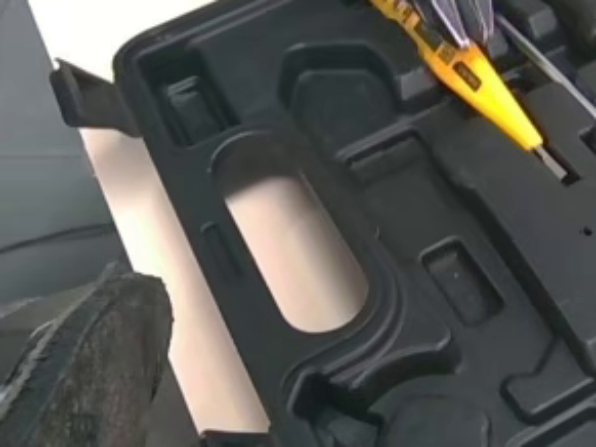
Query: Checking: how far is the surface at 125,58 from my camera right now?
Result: 30.9 centimetres
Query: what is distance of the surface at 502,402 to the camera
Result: 21.1 centimetres
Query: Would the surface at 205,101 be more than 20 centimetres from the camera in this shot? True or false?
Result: true
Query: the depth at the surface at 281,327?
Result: 22.6 centimetres
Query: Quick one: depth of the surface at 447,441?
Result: 20.1 centimetres
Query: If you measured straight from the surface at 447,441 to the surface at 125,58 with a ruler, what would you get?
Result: 18.8 centimetres
